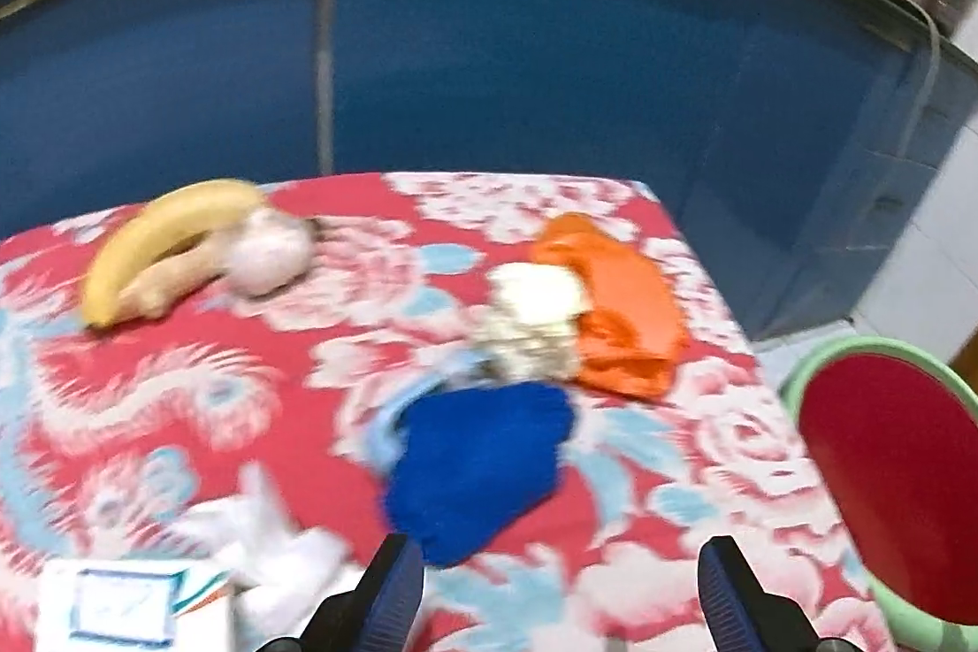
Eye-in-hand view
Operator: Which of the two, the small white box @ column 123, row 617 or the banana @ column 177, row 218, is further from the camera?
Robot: I'd go with the banana.
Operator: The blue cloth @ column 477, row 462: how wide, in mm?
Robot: It's about 61 mm across.
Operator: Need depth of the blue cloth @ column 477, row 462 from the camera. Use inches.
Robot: About 7.9 in.
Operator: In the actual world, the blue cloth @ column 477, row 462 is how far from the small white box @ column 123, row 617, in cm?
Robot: Roughly 14.7 cm in a straight line.
